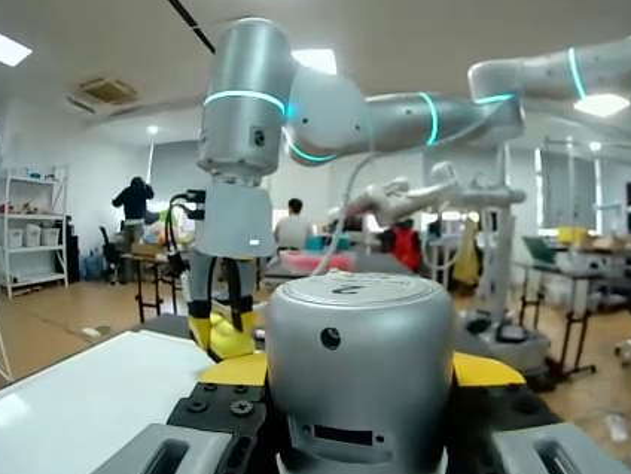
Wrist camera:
Q1. Farther one, the point at [546, 164] or the point at [332, 36]?
[1] the point at [546, 164] [2] the point at [332, 36]
A1. 1

Q2. 47 cm — is the point at [218, 206] closer than that to the camera?
[1] No [2] Yes
A2. 2

Q3. Which has the larger depth value, the point at [161, 319] or the point at [157, 90]?
[1] the point at [157, 90] [2] the point at [161, 319]
A3. 1

Q4. How far does the camera sit from the point at [471, 264]?
[1] 689 cm [2] 225 cm [3] 393 cm
A4. 3

Q5. Estimate how far from the lens the point at [604, 210] is.
[1] 353 cm [2] 208 cm [3] 123 cm [4] 598 cm
A5. 1

Q6. need distance the point at [161, 319] to the point at [157, 90]
[1] 149 cm [2] 640 cm [3] 394 cm [4] 242 cm
A6. 3

